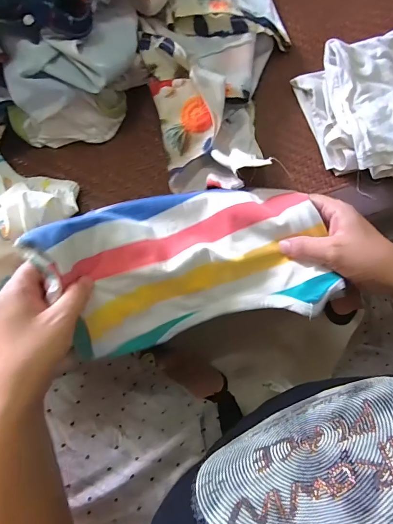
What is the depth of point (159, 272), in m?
0.31
